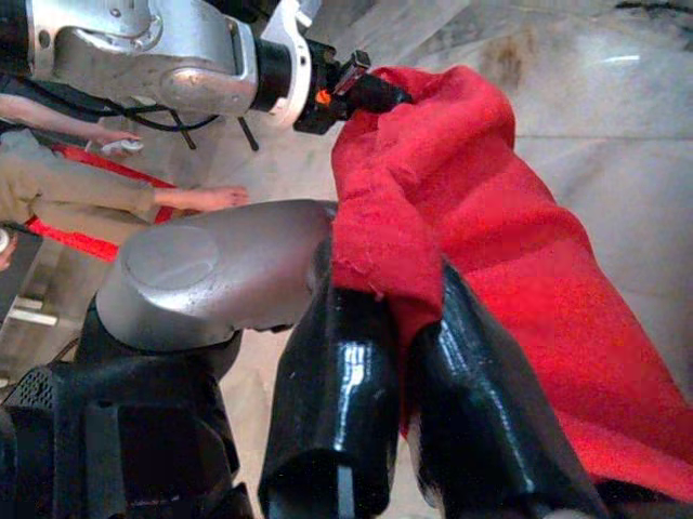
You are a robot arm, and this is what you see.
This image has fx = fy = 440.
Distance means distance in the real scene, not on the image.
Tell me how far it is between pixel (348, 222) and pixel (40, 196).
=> 145.2 centimeters
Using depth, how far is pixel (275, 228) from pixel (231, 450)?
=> 13.3 centimeters
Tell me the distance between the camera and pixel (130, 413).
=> 19.8 centimeters
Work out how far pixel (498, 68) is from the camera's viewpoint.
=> 105.5 centimeters
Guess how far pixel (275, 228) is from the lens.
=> 28.2 centimeters
